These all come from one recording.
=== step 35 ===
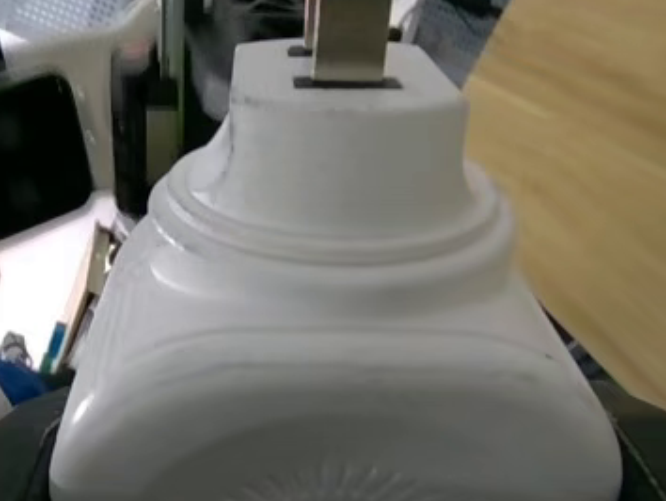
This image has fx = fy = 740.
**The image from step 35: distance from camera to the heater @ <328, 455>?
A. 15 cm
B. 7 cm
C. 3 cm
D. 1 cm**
B. 7 cm

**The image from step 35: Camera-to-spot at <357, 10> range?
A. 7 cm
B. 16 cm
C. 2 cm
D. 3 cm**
A. 7 cm

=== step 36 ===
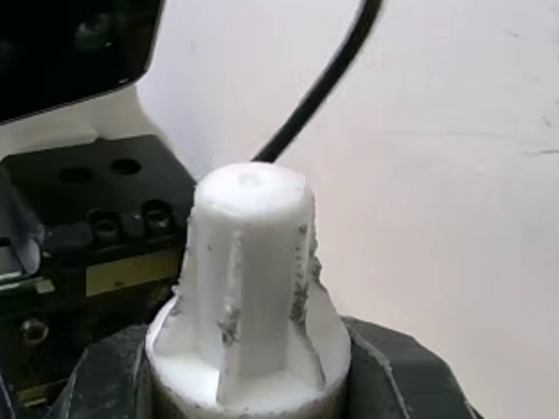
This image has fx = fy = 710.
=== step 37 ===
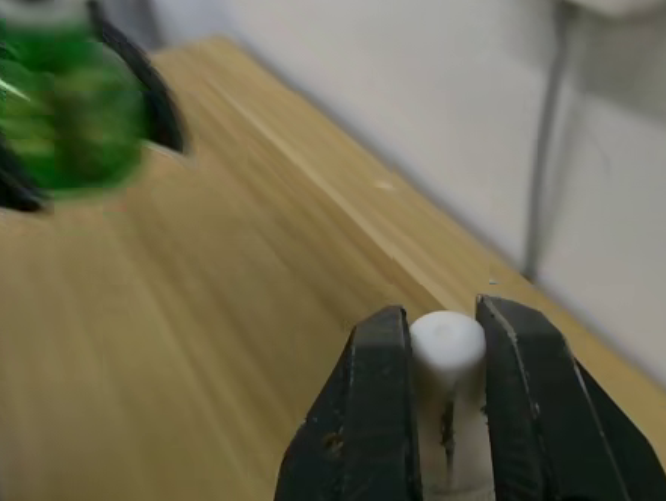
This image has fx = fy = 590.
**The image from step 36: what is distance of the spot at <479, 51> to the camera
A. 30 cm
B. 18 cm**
A. 30 cm

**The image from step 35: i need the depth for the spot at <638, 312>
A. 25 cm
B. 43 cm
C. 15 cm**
B. 43 cm

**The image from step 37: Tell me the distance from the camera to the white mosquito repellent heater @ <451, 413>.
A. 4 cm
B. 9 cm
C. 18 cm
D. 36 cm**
B. 9 cm

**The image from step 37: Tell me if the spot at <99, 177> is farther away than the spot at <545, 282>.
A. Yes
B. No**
B. No

